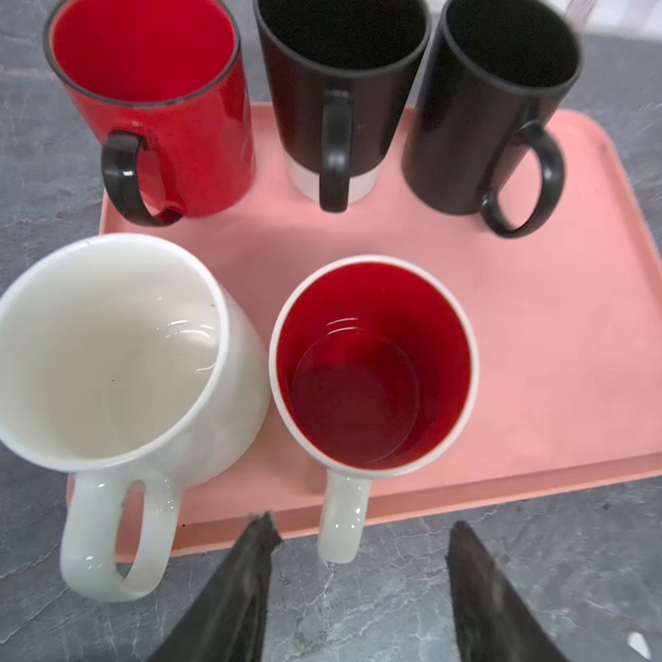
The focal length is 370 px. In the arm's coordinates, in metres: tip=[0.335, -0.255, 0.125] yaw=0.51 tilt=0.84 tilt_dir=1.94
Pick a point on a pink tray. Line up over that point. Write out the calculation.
Pink tray: pixel (564, 343)
Going straight down, the gripper lands at: (337, 521)
Gap right in the image: about 0.160 m
Gap up in the image: about 0.093 m
Image right, in the arm's axes = (cos(yaw), sin(yaw)) = (cos(0.51), sin(0.51)) = (0.873, 0.488)
Image up, in the arm's axes = (-sin(yaw), cos(yaw)) = (-0.488, 0.873)
Move = gap right * image right + gap up * image up = 0.160 * (0.873, 0.488) + 0.093 * (-0.488, 0.873) = (0.094, 0.159) m
New position = tip + move = (0.335, -0.255) + (0.094, 0.159) = (0.429, -0.096) m
Distance to move = sqrt(0.094^2 + 0.159^2) = 0.185 m
Lined up before moving (within 0.02 m)? 0.185 >= 0.02, so no
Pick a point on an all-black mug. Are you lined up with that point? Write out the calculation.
All-black mug: pixel (465, 144)
Going straight down, the gripper lands at: (337, 521)
Gap right in the image: about 0.075 m
Gap up in the image: about 0.189 m
Image right, in the arm's axes = (cos(yaw), sin(yaw)) = (cos(0.51), sin(0.51)) = (0.873, 0.488)
Image up, in the arm's axes = (-sin(yaw), cos(yaw)) = (-0.488, 0.873)
Move = gap right * image right + gap up * image up = 0.075 * (0.873, 0.488) + 0.189 * (-0.488, 0.873) = (-0.027, 0.202) m
New position = tip + move = (0.335, -0.255) + (-0.027, 0.202) = (0.308, -0.053) m
Distance to move = sqrt((-0.027)^2 + 0.202^2) = 0.204 m
Lined up (within 0.02 m)? 0.204 >= 0.02, so no
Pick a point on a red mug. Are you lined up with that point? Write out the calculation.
Red mug: pixel (156, 86)
Going straight down, the gripper lands at: (337, 521)
Gap right in the image: about -0.110 m
Gap up in the image: about 0.221 m
Image right, in the arm's axes = (cos(yaw), sin(yaw)) = (cos(0.51), sin(0.51)) = (0.873, 0.488)
Image up, in the arm's axes = (-sin(yaw), cos(yaw)) = (-0.488, 0.873)
Move = gap right * image right + gap up * image up = -0.110 * (0.873, 0.488) + 0.221 * (-0.488, 0.873) = (-0.204, 0.139) m
New position = tip + move = (0.335, -0.255) + (-0.204, 0.139) = (0.131, -0.116) m
Distance to move = sqrt((-0.204)^2 + 0.139^2) = 0.247 m
Lined up (within 0.02 m)? 0.247 >= 0.02, so no
